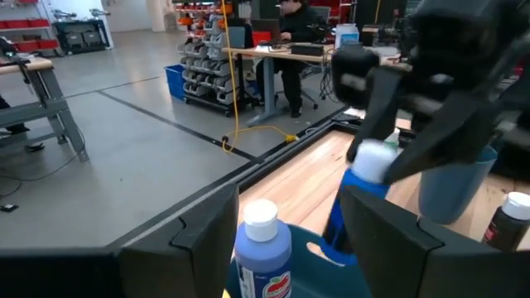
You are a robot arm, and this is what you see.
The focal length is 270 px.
### Tell me the distance between the camera and the blue bottle located at x=263, y=232. Use a full sentence.
The distance between the camera and the blue bottle located at x=263, y=232 comes out to 20.9 cm.

### Give the distance from the end effector fingertips to the white cap located at x=260, y=211. Use a full sentence.
The white cap located at x=260, y=211 lies roughly 10.8 cm from the fingertips.

### Are you pointing at the blue bottle located at x=263, y=232 closely enough that the miss is under 4.6 cm? (Y/N)
N

### How far is the dark blue cup from me, looking through this camera? Use a full sentence.
The dark blue cup lies at roughly 37.0 cm from the camera.

### Which side of the fingers is the dark blue cup on, and how far over? Use a full sentence.
Laterally, the dark blue cup lies away from the gripper tips by 24.4 cm to the right.

